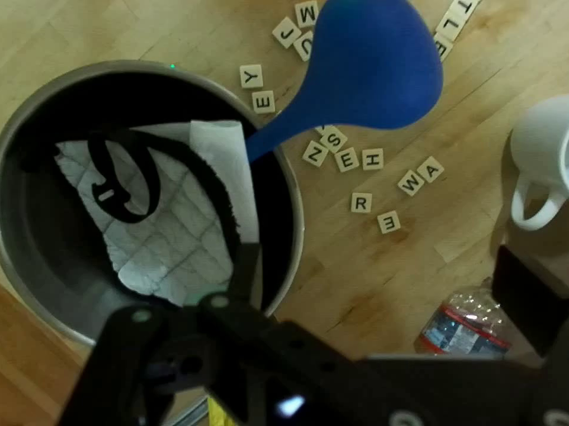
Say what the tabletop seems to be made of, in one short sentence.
The tabletop seems to be made of wood.

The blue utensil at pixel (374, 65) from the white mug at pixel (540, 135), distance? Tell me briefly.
Around 17.9 cm, point to point.

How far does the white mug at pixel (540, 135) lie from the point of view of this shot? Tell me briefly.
The camera is 32.6 cm from the white mug at pixel (540, 135).

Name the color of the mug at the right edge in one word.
White

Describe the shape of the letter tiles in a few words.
Small flat squares

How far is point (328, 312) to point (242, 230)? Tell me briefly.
Close to 19.2 cm.

